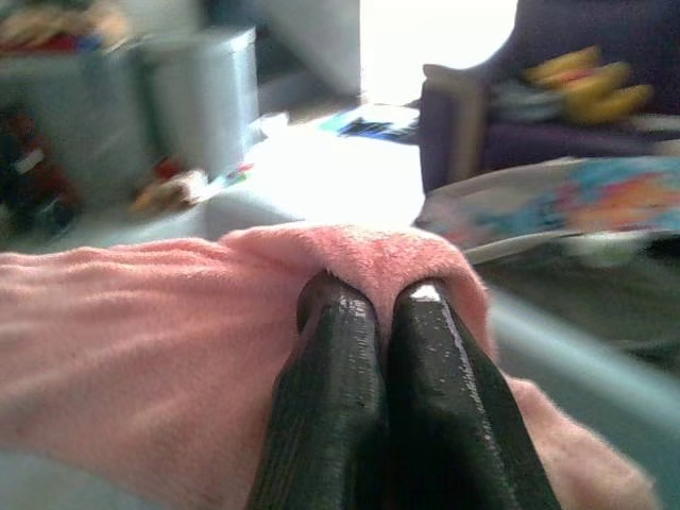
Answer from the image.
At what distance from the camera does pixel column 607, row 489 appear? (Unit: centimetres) 7.9 cm.
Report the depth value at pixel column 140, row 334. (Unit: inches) 4.2 in.
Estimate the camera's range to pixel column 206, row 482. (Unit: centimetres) 7.7 cm.
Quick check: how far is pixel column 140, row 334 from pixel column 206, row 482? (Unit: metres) 0.045 m.
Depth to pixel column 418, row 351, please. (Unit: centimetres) 6.5 cm.
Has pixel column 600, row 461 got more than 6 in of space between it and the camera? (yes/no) No.
